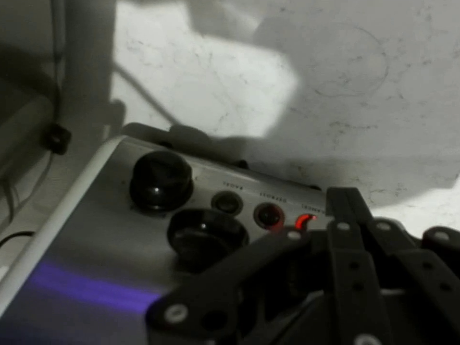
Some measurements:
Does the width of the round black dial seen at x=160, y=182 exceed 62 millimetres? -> nope
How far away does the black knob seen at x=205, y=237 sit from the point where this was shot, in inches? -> The black knob seen at x=205, y=237 sits about 5.5 inches away.
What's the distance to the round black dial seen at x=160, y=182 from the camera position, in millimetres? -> Close to 162 millimetres.
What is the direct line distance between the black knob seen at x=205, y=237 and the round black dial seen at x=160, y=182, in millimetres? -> Looks like 40 millimetres.
